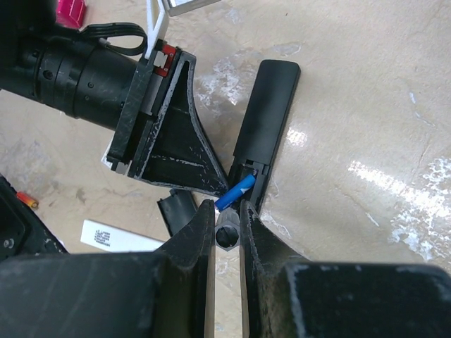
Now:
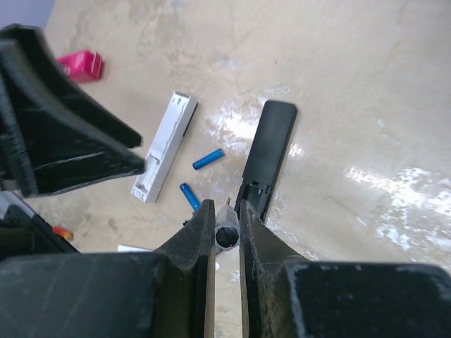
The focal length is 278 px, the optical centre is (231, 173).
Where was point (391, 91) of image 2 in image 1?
[431, 57]
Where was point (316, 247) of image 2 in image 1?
[314, 245]
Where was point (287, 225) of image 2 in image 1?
[279, 216]
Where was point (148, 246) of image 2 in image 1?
[117, 224]
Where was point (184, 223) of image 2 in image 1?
[158, 202]
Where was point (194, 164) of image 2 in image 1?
hidden
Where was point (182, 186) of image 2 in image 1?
hidden
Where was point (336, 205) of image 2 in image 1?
[343, 196]
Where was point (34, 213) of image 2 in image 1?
[1, 176]
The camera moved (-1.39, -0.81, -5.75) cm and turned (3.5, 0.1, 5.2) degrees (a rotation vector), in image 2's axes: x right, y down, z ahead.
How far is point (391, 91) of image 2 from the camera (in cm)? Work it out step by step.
Same point in image 1: (431, 57)
Lens distortion: small
With the camera's turn undone = (431, 57) rotated by (-3.5, -0.1, -5.2) degrees = (415, 60)
Parallax in y = 60 - 91 = -31 px
Pixels from centre = 60 - 173 = -113 px
Depth = (focal length * move down - pixels from centre * move ahead) / parallax = (278 * (-0.81) - (-113) * (-5.75)) / (-31) = (-225.18 - 649.75) / (-31) = -874.93 / (-31) = 28.2 cm
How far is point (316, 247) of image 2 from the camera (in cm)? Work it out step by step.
Same point in image 1: (314, 245)
Lens distortion: small
With the camera's turn undone = (314, 245) rotated by (-3.5, -0.1, -5.2) degrees = (322, 255)
Parallax in y = 255 - 247 = 8 px, too small to triangulate
Depth ≈ 28.2 cm
